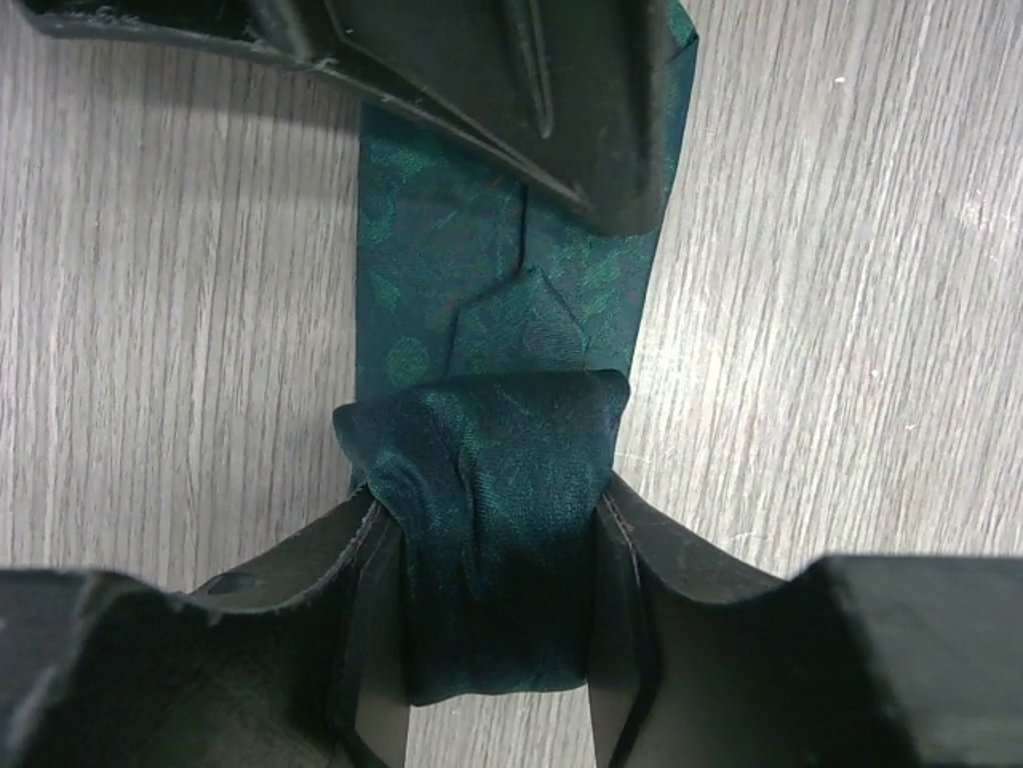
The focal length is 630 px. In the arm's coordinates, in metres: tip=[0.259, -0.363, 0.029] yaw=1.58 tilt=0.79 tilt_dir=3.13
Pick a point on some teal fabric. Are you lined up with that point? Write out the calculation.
Teal fabric: pixel (481, 428)
Spot straight below the gripper: (498, 464)
Gap right in the picture ≈ -0.004 m
Gap up in the picture ≈ 0.013 m
Picture right, in the arm's axes = (cos(yaw), sin(yaw)) = (cos(1.58), sin(1.58)) = (-0.009, 1.000)
Picture up, in the arm's axes = (-sin(yaw), cos(yaw)) = (-1.000, -0.009)
Move = gap right × picture right + gap up × picture up = -0.004 × (-0.009, 1.000) + 0.013 × (-1.000, -0.009) = (-0.013, -0.004) m
New position = tip + move = (0.259, -0.363) + (-0.013, -0.004) = (0.246, -0.367) m
Distance to move = √((-0.013)² + (-0.004)²) = 0.014 m
Lined up (within 0.02 m)? 0.014 < 0.02, so yes
